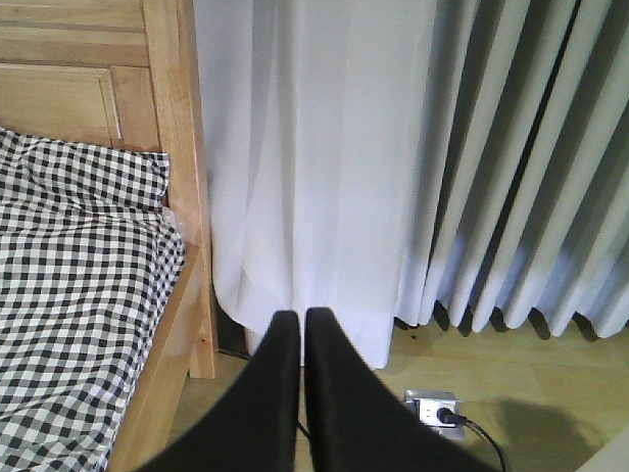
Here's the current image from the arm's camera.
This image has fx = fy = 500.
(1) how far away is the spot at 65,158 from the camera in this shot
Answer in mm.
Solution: Roughly 825 mm from the viewpoint.
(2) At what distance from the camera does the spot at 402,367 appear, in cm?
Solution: The spot at 402,367 sits about 129.0 cm away.
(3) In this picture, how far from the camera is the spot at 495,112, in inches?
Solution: 42.2 in from the camera.
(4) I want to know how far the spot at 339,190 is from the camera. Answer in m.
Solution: I'd estimate 0.993 m.
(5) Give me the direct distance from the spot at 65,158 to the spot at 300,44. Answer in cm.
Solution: It's about 42.9 cm.
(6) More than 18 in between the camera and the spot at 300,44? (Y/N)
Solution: Y
